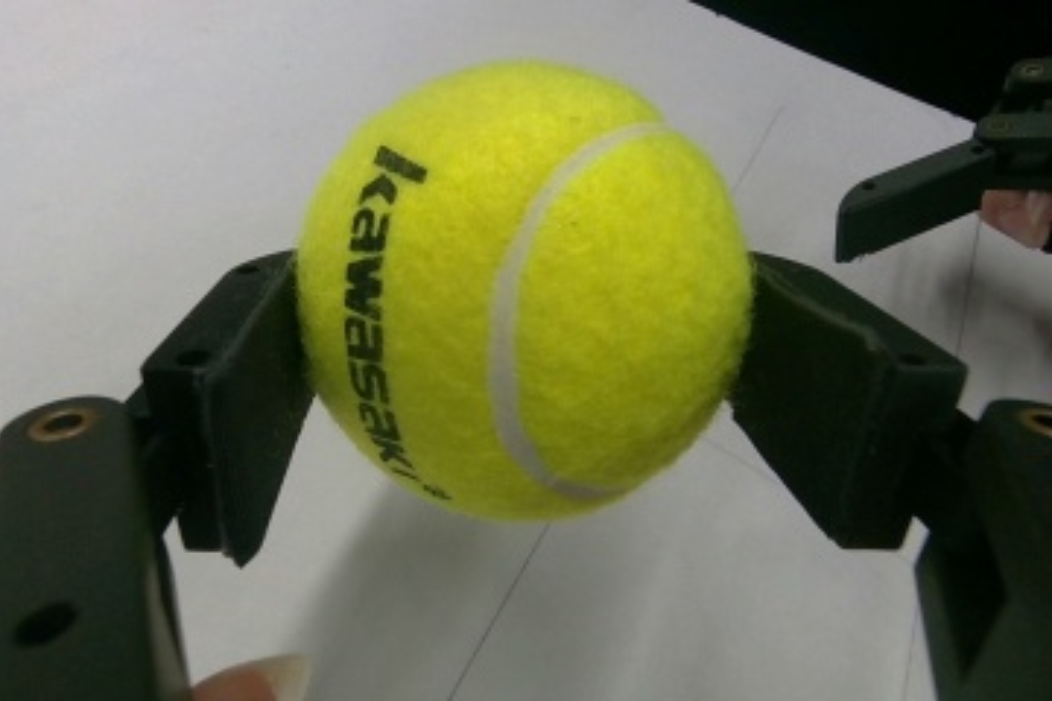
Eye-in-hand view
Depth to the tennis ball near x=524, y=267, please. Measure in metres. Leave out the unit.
0.064
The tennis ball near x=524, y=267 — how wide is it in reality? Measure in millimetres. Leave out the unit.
54
